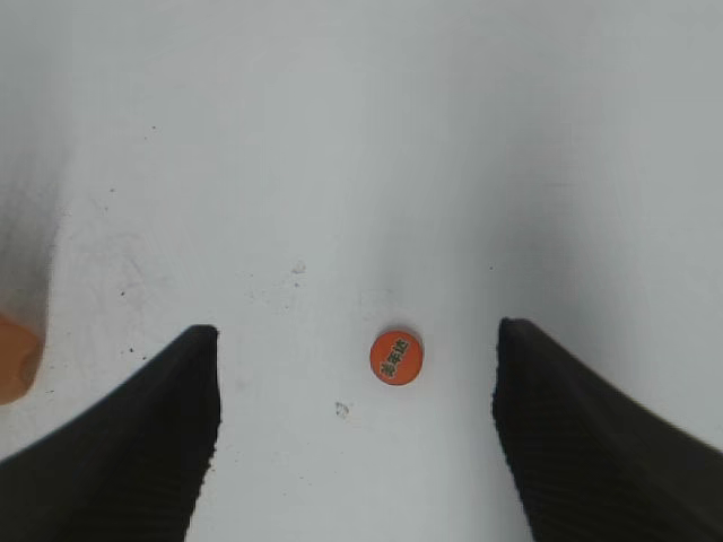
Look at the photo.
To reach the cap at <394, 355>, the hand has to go right.
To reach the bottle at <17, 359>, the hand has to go left.
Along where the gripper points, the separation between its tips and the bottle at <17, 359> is 17.3 cm.
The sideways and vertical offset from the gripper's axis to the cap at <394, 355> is 2.2 cm right and 10.1 cm down.
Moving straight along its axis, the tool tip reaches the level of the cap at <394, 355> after 14.8 cm.
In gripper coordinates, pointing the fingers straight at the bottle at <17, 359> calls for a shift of 19.4 cm left and 11.7 cm down.
